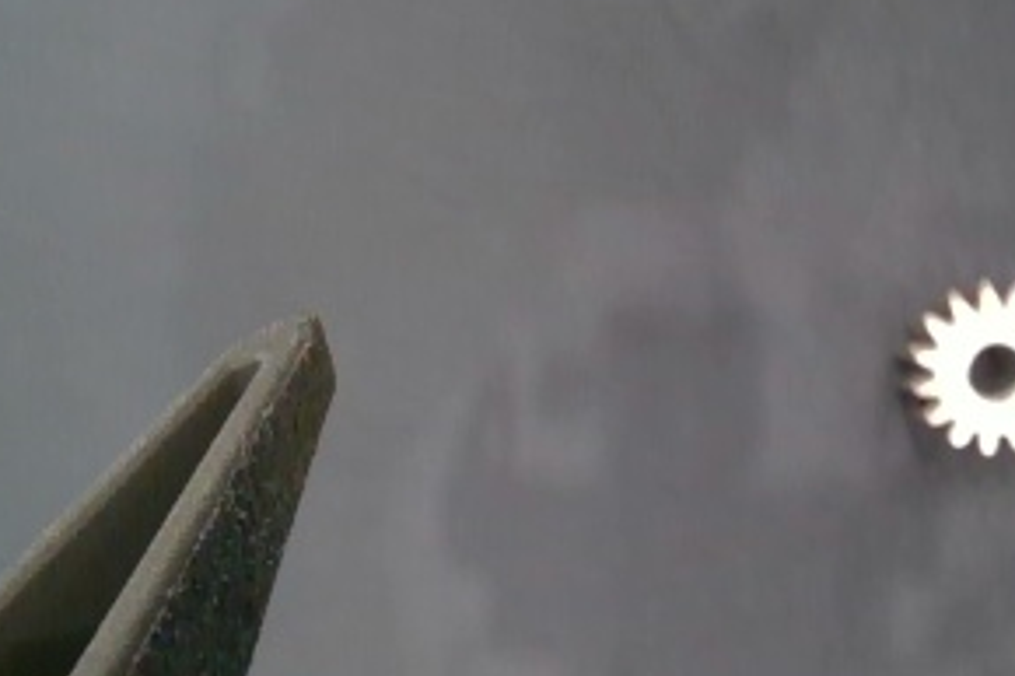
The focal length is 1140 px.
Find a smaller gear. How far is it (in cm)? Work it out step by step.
Position in the image: (999, 373)
Endpoints: (981, 281), (1002, 445)
Apparent size = √((1002 − 981)² + (445 − 281)²) = 165 px
Real size ≈ 4.2 cm
Distance from the camera = focal length × real size / apparent size = 1140 × 4.2 / 165 = 29.0 cm
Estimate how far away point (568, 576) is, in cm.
31.6
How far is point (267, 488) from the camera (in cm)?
10.7
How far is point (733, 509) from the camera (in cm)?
31.6
